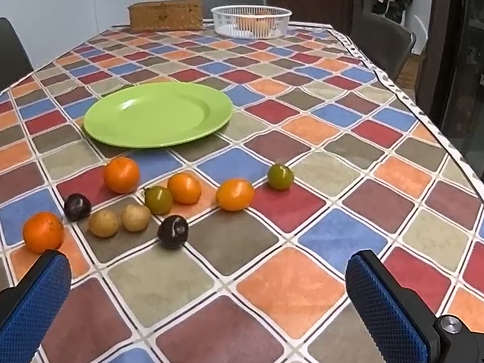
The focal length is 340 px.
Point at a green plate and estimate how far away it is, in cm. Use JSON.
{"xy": [165, 114], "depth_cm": 50.6}
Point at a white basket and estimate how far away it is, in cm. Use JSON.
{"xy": [232, 21], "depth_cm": 96.1}
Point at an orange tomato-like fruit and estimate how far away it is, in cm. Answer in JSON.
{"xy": [41, 229], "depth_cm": 26.3}
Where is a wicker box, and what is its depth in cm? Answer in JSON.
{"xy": [156, 16], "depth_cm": 107.9}
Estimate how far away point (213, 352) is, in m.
0.199
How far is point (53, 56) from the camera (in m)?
1.624
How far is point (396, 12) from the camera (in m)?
1.841
